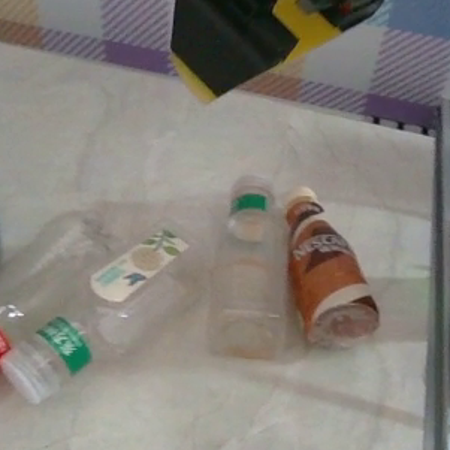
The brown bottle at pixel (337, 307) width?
approximately 5.2 cm
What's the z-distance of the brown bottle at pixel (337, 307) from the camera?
approximately 42.0 cm
